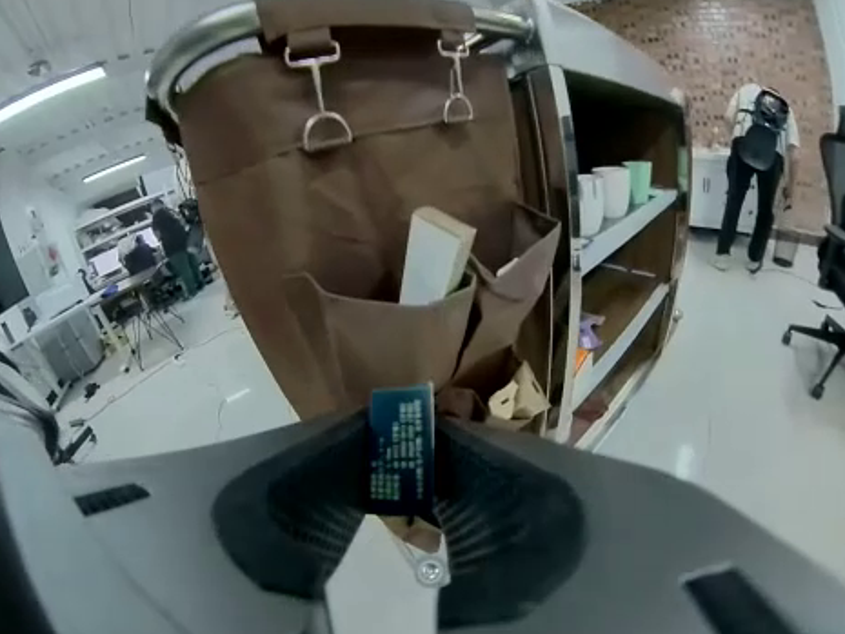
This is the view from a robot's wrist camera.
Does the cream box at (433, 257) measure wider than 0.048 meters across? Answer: No.
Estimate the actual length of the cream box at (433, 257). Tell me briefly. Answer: 0.049 meters end to end.
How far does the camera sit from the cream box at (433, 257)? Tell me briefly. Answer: Roughly 0.139 meters from the viewpoint.
